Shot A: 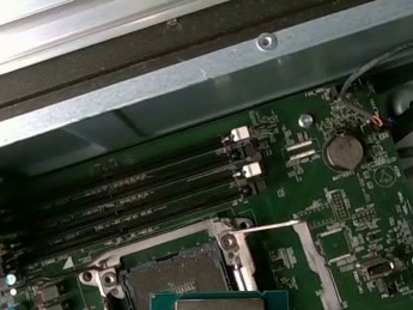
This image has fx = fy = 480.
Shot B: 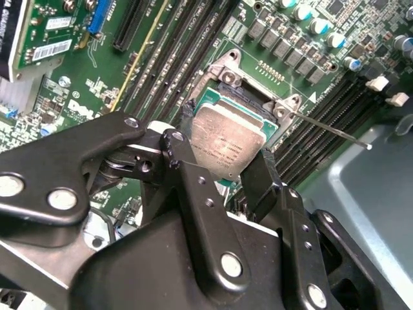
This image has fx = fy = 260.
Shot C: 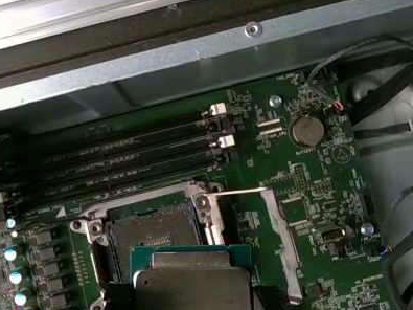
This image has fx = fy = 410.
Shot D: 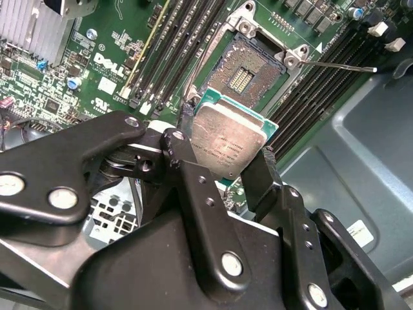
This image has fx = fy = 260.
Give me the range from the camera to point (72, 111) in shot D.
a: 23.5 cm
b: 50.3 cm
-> a
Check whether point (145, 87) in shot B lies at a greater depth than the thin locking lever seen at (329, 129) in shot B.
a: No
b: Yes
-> b
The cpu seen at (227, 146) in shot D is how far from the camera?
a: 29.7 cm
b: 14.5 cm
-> b
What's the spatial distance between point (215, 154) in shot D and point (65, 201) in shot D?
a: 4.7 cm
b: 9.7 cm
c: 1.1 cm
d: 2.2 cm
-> b
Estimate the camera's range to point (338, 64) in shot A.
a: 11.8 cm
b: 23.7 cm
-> b
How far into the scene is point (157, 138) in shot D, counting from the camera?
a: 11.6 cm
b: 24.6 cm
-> a
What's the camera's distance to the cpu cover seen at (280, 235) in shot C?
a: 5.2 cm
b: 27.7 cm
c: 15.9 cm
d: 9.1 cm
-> b
